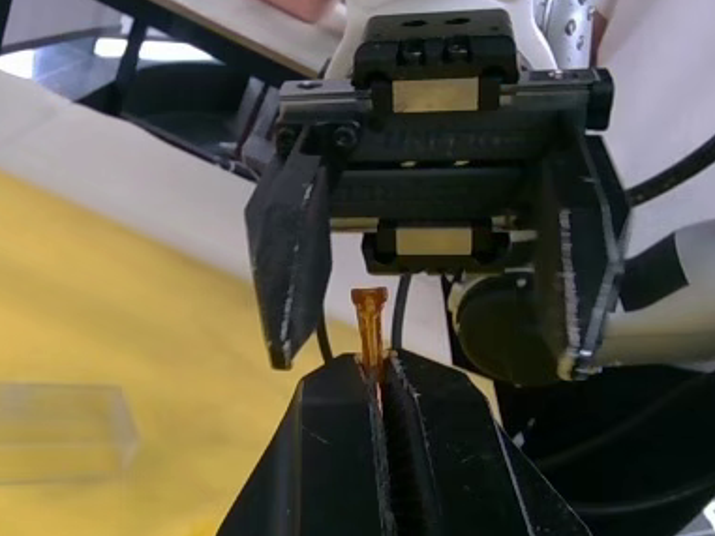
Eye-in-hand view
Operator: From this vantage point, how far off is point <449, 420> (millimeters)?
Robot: Maybe 75mm.
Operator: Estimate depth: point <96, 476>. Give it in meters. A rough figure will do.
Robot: 0.29m, roughly.
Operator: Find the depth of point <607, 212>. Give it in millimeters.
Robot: Looks like 137mm.
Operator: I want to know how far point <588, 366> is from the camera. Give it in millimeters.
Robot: I'd say 121mm.
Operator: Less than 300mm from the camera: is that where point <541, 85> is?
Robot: Yes.
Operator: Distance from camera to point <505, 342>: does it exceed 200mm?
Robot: Yes.
